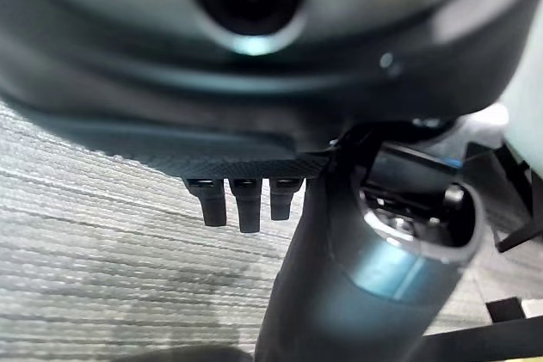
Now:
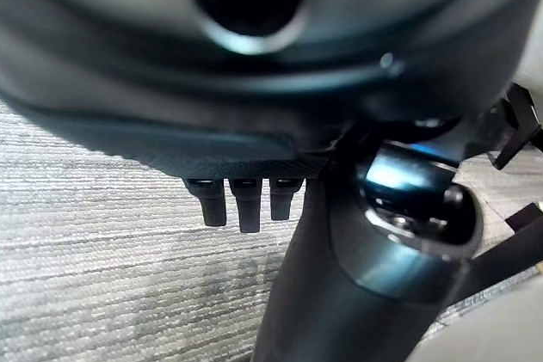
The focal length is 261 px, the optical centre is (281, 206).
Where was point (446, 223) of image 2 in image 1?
on the gripper
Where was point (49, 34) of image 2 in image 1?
on the gripper
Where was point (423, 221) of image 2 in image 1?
on the gripper
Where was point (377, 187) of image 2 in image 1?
on the gripper
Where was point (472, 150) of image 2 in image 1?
on the gripper
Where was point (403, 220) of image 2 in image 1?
on the gripper
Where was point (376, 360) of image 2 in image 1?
on the gripper
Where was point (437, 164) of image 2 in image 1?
on the gripper
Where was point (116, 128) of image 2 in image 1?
on the gripper
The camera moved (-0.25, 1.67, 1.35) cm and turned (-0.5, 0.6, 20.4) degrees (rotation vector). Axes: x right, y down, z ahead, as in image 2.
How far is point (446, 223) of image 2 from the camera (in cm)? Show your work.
Match in image 1: it moves with the camera, so can't triangulate
Depth by eye ≈ 6.3 cm
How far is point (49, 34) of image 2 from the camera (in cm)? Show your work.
Match in image 1: it moves with the camera, so can't triangulate
Depth by eye ≈ 4.5 cm
